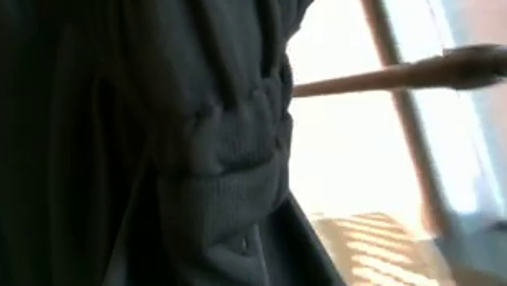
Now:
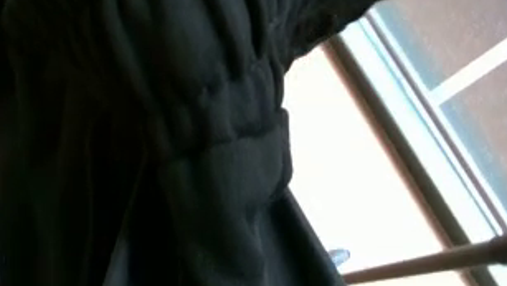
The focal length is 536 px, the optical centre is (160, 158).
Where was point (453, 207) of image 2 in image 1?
[402, 35]
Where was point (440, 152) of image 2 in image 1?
out of view
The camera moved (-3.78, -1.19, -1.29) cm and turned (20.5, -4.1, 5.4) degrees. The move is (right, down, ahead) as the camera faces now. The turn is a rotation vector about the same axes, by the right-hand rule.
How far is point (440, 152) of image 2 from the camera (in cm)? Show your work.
Same point in image 1: out of view, so can't triangulate
Depth ≈ 115.9 cm
